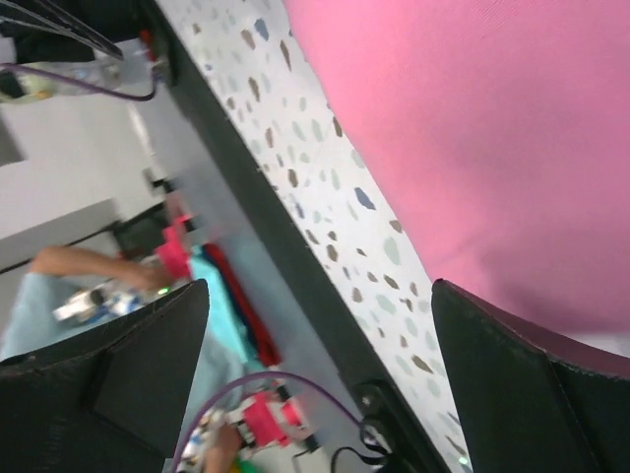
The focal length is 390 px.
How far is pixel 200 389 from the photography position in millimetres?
983

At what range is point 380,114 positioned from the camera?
0.162m

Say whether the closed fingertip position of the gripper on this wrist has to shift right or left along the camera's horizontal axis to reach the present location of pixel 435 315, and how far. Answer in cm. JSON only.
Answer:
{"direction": "right", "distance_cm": 4.4}

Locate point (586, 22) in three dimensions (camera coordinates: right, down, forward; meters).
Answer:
(0.064, -0.054, 0.094)

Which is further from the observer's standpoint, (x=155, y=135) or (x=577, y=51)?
(x=155, y=135)

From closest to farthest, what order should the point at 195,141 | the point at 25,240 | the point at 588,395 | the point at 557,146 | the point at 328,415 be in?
the point at 588,395 → the point at 557,146 → the point at 195,141 → the point at 328,415 → the point at 25,240

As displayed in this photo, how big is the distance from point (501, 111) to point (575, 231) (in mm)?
43

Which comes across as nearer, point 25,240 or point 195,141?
point 195,141

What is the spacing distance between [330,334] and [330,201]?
18.2 centimetres

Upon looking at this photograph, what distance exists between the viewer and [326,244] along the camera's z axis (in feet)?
1.080

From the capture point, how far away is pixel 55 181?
6.771ft

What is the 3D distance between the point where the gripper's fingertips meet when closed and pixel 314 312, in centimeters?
28.6

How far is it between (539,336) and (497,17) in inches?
3.49

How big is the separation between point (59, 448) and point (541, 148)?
0.138 metres

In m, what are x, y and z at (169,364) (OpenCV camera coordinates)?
(-0.045, 0.035, 0.113)

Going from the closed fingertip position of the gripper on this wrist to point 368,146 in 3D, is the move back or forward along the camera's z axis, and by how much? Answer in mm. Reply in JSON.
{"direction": "forward", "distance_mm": 29}

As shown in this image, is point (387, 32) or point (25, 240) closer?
point (387, 32)

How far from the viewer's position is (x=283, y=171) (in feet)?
1.100

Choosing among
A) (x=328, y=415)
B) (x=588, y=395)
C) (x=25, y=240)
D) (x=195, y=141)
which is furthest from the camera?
(x=25, y=240)

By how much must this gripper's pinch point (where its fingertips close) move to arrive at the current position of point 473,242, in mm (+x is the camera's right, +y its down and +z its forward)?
(62, -18, 5)

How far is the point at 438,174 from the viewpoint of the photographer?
152 millimetres

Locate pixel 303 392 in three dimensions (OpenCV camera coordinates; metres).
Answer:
(-0.033, 0.259, 0.667)

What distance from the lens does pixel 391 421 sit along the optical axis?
35.9 cm

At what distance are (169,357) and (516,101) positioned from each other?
0.128 meters

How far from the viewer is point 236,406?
1061 millimetres

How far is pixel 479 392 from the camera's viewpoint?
10.6 centimetres

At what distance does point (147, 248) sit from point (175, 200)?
1435 mm
